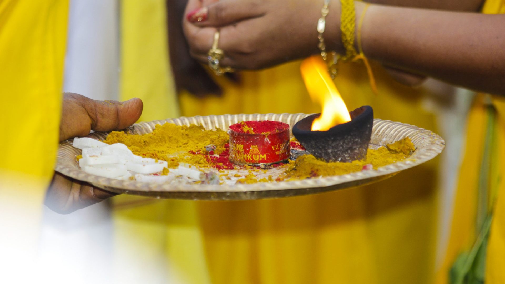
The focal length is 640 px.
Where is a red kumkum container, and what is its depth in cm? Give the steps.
Location: (259, 142)
Opposite edges: (230, 145), (289, 140)
Apparent size = √((289 - 230)² + (145 - 140)²) = 59 px
Physical size ≈ 4.6 cm
Distance from the camera = focal length · physical size / apparent size = 640 · 4.6 / 59 = 49.9 cm
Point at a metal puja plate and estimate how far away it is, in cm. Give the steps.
Location: (260, 189)
Opposite edges: (57, 171), (439, 152)
Apparent size = √((439 - 57)² + (171 - 152)²) = 382 px
Physical size ≈ 25.1 cm
Distance from the camera = focal length · physical size / apparent size = 640 · 25.1 / 382 = 42.1 cm
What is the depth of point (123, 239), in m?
0.695
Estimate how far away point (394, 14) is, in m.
0.597
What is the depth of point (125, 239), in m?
0.695
